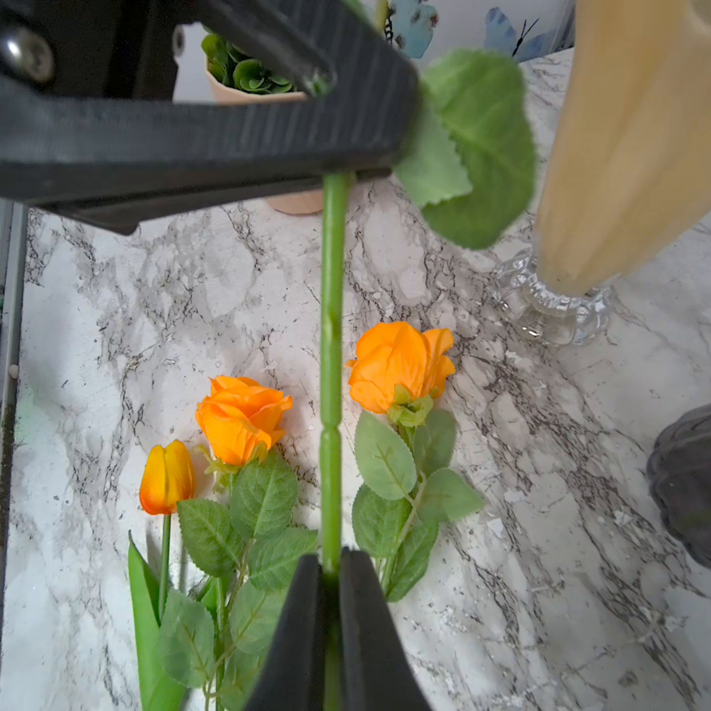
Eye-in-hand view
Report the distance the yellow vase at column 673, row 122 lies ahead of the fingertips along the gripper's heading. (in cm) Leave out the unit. 12.3
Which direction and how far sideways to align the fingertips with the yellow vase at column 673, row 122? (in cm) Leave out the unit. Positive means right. 14.2
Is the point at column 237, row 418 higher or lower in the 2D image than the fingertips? higher
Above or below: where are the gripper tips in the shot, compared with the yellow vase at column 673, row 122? below
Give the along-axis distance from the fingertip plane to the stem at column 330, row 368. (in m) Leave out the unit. 0.009
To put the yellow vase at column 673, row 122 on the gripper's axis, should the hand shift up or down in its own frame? up
